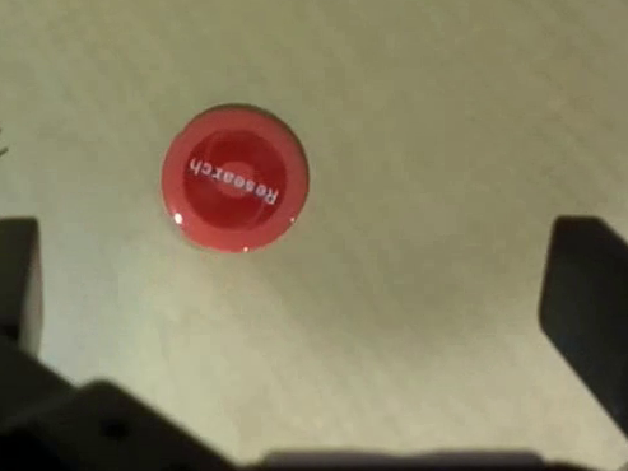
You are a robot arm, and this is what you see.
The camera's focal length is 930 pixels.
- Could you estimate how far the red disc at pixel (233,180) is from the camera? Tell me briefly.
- I'd say 0.358 m.
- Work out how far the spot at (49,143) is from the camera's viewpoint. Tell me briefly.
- Somewhere near 0.354 m.
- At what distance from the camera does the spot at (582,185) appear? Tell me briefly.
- Roughly 0.376 m from the viewpoint.
